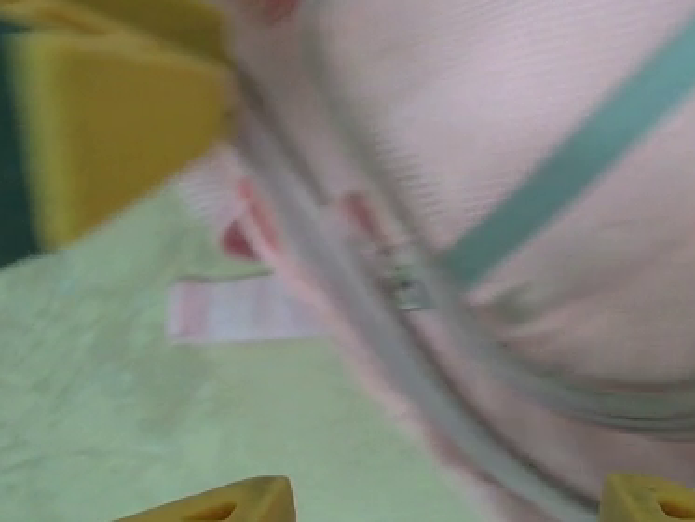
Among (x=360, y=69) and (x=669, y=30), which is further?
(x=360, y=69)

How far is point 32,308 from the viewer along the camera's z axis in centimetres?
36.6

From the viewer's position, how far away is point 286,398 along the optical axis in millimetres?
278

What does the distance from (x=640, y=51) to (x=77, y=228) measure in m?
0.11

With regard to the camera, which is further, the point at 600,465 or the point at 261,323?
the point at 261,323

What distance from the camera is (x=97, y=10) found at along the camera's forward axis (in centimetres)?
19.3

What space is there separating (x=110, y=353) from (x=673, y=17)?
27.1 cm

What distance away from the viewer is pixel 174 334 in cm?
31.5

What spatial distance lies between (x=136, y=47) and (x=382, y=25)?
0.201 ft

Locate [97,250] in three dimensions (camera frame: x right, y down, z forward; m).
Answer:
(-0.113, -0.005, 0.353)

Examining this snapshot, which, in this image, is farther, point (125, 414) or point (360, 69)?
point (125, 414)

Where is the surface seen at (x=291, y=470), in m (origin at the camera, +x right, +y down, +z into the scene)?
(-0.019, 0.075, 0.268)

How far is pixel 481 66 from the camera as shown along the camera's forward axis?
15.1 centimetres

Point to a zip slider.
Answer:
(405, 293)

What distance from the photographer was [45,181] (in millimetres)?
122

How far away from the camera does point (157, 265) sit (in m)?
0.33

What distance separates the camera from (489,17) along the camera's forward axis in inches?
5.94

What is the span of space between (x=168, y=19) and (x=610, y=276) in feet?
0.43

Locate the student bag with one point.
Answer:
[692, 84]
